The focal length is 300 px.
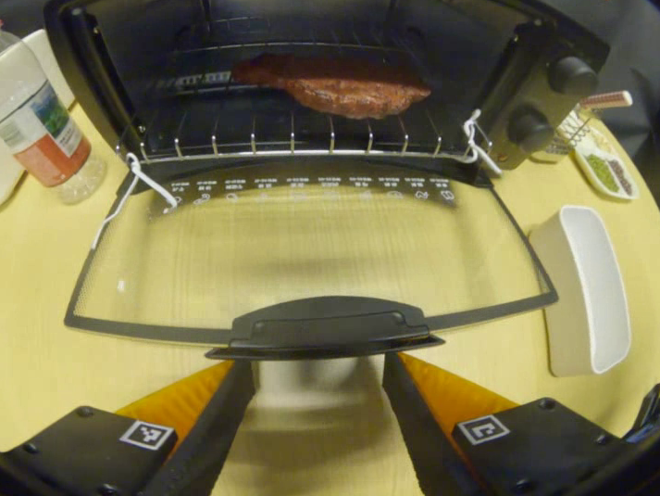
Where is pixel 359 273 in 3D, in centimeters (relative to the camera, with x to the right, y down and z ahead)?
(2.0, 1.9, 19.8)

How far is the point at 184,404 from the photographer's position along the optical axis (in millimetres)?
90

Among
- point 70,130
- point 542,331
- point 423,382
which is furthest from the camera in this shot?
point 542,331

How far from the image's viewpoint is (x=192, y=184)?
0.702ft

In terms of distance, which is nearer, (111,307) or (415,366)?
(415,366)

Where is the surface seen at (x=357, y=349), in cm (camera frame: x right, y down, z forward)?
(1.3, 5.3, 12.9)

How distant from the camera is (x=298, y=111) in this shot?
0.629 ft

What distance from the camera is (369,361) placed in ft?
0.579

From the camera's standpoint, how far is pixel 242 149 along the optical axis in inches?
7.46

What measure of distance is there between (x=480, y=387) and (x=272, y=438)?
0.129 metres

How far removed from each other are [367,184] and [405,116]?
69mm

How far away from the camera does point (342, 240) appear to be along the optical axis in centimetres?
20.7

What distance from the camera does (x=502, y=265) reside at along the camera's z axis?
21.3cm

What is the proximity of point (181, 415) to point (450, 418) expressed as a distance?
9.5cm

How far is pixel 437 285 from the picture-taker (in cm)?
20.0

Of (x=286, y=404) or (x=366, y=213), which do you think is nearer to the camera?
(x=286, y=404)

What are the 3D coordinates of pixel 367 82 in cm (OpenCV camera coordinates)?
(2.8, -13.1, 17.8)

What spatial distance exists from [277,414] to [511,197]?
286 millimetres

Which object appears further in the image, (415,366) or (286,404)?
(286,404)

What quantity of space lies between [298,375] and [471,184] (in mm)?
225

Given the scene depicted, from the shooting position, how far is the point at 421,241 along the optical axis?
214 millimetres

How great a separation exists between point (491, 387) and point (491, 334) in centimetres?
4.8

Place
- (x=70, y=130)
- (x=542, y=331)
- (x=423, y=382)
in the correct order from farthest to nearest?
(x=542, y=331) → (x=70, y=130) → (x=423, y=382)
